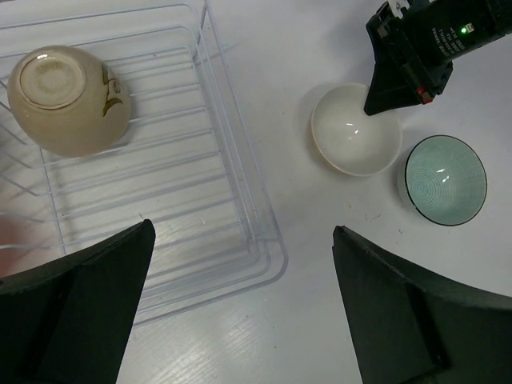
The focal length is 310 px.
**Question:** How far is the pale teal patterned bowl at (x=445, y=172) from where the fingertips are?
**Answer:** 37.3 centimetres, roughly.

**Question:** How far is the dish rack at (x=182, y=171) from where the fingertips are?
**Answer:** 25.3 centimetres, roughly.

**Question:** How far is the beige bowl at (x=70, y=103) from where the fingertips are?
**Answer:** 24.0 centimetres, roughly.

